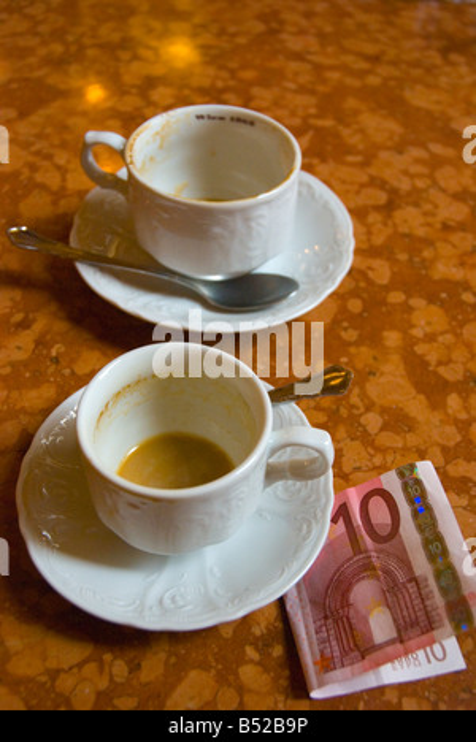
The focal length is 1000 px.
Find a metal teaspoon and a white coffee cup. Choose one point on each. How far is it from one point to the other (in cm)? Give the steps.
Metal teaspoon: pixel (210, 290), depth ≈ 46.0 cm
White coffee cup: pixel (186, 409), depth ≈ 40.7 cm
Difference in the image plane ≈ 5.3 cm
Depth difference = 46.0 - 40.7 = 5.3 cm
Distance = √(difference in the image plane² + depth difference²) = √(5.3² + 5.3²) = 7.5 cm
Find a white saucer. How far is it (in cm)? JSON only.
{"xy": [162, 576], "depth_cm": 36.5}
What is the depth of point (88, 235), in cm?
48.5
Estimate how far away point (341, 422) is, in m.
0.44
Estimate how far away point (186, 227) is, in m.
0.44
